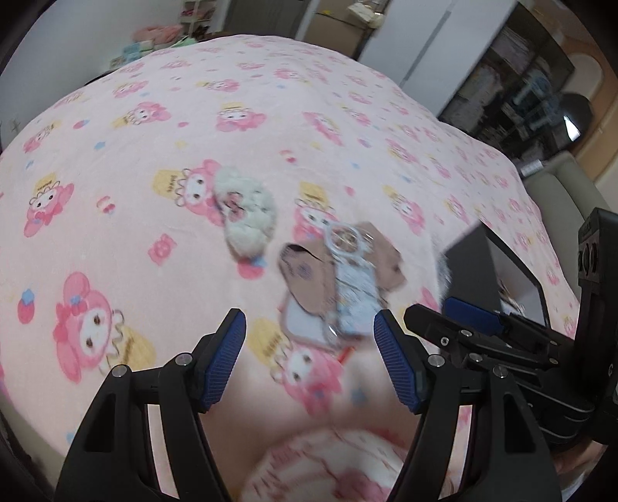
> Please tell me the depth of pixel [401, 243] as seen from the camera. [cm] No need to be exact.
approximately 34 centimeters
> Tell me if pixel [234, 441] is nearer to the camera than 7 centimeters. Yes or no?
no
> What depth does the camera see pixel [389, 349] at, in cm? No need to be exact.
approximately 10 centimeters
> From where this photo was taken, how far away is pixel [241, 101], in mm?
approximately 345 millimeters
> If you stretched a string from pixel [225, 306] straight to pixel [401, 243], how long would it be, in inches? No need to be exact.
approximately 10 inches
